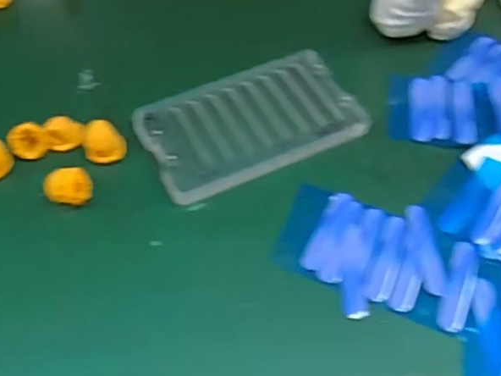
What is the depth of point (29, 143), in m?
0.317
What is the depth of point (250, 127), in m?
0.325
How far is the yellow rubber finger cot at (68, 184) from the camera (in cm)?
30.6
